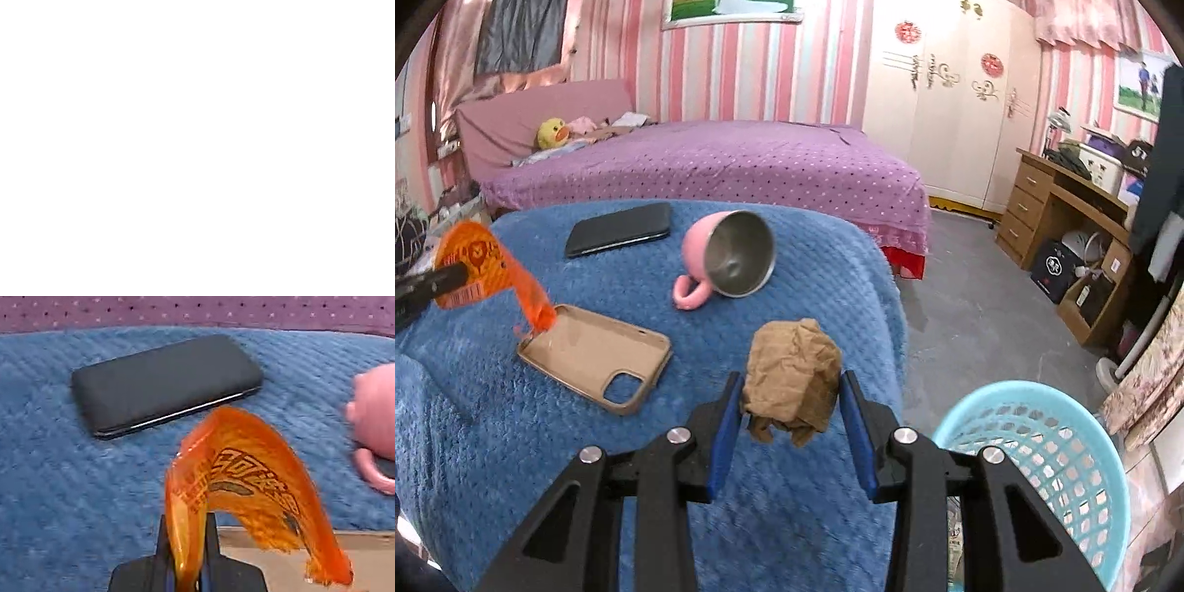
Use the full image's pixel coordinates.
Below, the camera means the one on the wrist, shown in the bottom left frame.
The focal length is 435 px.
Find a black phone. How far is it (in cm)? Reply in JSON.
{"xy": [165, 386], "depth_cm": 35.4}
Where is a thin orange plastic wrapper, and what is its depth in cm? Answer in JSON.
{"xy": [250, 501], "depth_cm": 14.6}
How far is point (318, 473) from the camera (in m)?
0.293
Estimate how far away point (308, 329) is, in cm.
101.2
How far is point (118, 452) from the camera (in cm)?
31.3
